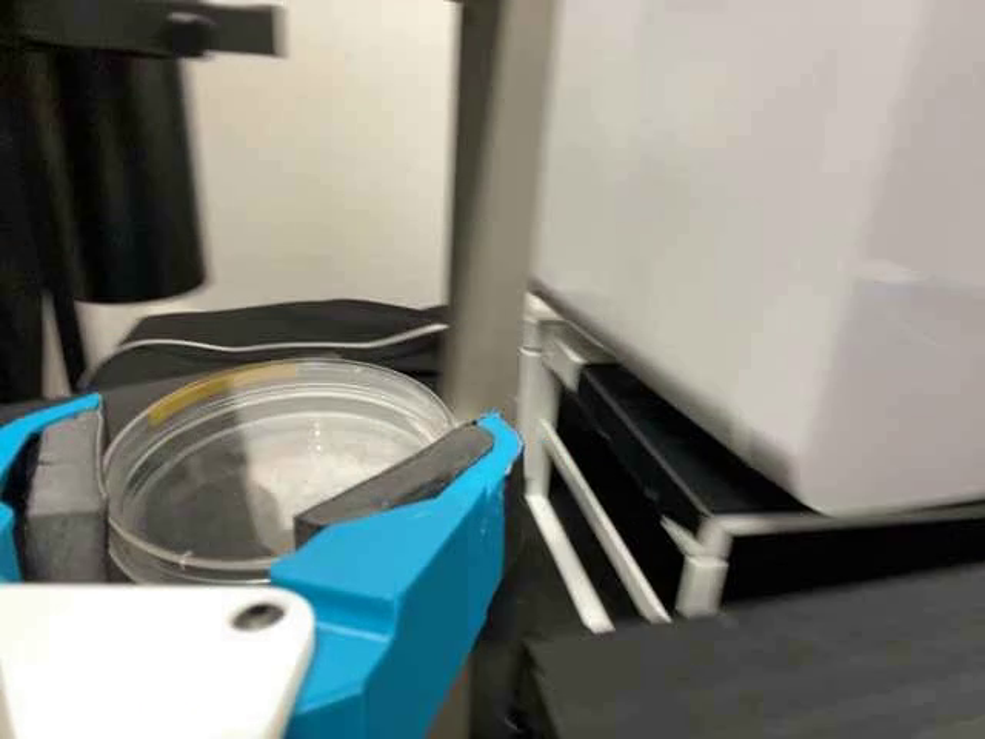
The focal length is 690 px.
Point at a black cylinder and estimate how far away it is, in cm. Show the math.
Position in the image: (120, 103)
Edge pixels: (119, 54), (140, 301)
Span in the image = √((140 − 119)² + (301 − 54)²) = 248 px
Actual span ≈ 7.0 cm
Distance = focal length × actual span / span in the image = 690 × 7.0 / 248 = 19.5 cm
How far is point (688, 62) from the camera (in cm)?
29.2
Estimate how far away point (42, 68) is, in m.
0.183
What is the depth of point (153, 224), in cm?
20.8
